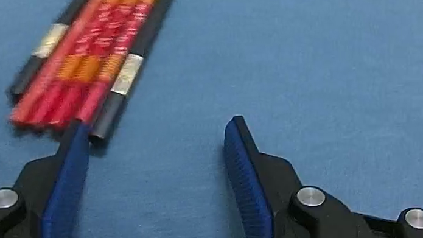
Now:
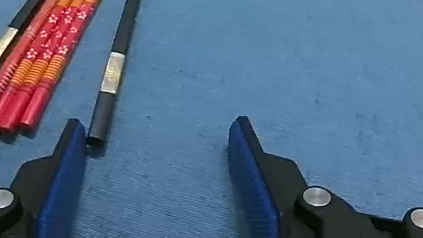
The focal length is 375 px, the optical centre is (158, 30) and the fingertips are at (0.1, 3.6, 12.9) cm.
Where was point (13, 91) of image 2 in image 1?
[59, 89]
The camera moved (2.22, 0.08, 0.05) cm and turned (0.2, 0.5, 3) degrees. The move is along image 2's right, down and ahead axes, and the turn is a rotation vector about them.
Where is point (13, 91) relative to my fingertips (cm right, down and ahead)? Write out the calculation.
In image 1: (59, 89)
Lens distortion: too large to triangulate
Depth ≈ 14.0 cm
Right of the camera ≈ -5.8 cm
Down from the camera ≈ 2.4 cm
From the fingertips = (right, down, depth) - fingertips = (-5.8, 2.4, 14.0) - (0.1, 3.6, 12.9) = (-5.9, -1.2, 1.1) cm
Between the fingers? no
